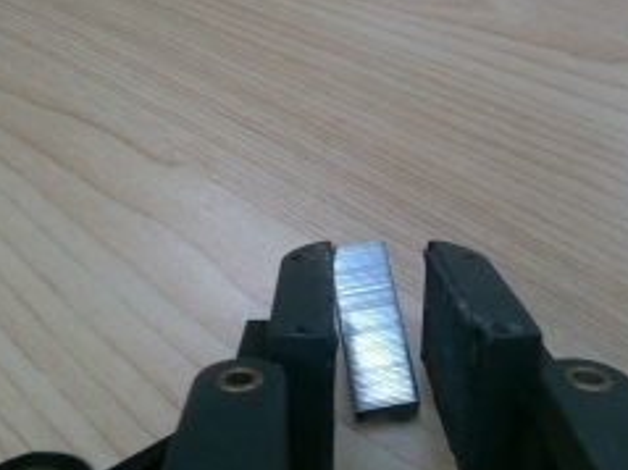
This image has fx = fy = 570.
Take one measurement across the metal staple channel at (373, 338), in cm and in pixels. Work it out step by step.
Physical size ≈ 3.3 cm
Endpoints: (355, 246), (389, 414)
Size in pixels = √((389 - 355)² + (414 - 246)²) = 171 px
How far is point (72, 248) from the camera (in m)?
0.141
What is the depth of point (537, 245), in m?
0.129
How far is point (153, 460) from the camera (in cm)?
6.6
